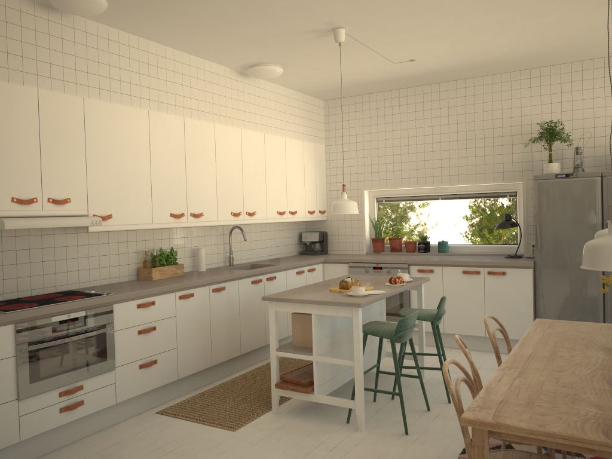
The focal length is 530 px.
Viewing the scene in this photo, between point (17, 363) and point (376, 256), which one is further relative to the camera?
point (376, 256)

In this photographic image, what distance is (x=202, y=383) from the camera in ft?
14.8

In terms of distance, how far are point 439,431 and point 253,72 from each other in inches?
140

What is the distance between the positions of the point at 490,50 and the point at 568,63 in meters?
1.08

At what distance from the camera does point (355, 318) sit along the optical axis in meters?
3.50

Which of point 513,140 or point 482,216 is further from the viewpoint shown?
point 482,216

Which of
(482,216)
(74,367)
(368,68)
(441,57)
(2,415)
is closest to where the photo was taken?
(2,415)

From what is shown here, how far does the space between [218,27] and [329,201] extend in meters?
3.16

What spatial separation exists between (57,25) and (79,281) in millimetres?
1857

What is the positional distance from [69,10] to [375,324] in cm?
292

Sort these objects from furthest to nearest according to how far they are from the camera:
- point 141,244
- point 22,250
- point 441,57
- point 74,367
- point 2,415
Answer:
point 441,57
point 141,244
point 22,250
point 74,367
point 2,415

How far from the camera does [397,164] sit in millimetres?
6318

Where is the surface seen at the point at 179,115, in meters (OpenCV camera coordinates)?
(-1.09, -0.96, 4.59)

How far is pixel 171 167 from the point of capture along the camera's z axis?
4.49 metres

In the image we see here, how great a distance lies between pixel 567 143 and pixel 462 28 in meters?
1.95

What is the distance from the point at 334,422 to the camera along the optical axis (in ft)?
12.1

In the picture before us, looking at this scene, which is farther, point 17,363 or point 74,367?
point 74,367

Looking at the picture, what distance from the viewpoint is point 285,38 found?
14.3ft

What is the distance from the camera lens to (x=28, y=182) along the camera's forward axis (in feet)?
11.2

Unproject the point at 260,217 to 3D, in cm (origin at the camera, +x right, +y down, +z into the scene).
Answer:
(-47, -9, 558)

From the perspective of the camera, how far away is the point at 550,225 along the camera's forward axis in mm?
5010

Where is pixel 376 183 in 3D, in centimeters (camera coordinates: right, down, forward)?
(86, -52, 647)

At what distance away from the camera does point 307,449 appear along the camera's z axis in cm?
327
